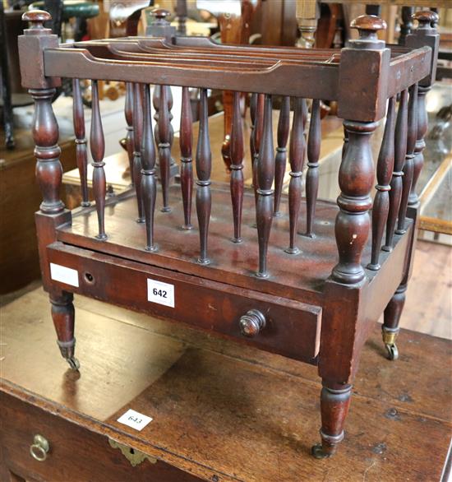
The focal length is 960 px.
### Longest side of the turned corner post at (359, 151) — how long in meters?
Approximately 0.30 metres

### Estimate the camera's range to the turned corner post at (359, 151). Measure in meters.
Approximately 1.07 metres

